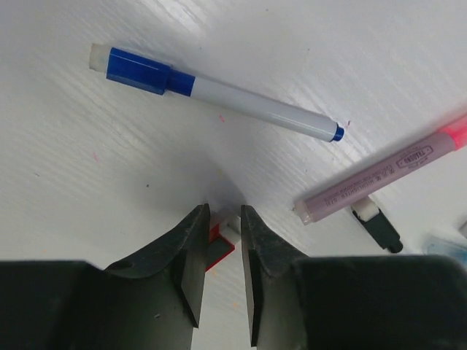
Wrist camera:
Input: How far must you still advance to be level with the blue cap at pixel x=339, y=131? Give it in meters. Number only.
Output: 0.017
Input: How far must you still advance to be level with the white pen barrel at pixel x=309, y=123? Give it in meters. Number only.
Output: 0.017
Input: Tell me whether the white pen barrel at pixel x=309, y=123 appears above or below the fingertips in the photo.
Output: Above
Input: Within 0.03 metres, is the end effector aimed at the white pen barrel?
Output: No
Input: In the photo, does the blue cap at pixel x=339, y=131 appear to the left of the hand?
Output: No
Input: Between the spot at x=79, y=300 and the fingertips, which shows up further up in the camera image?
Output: The fingertips
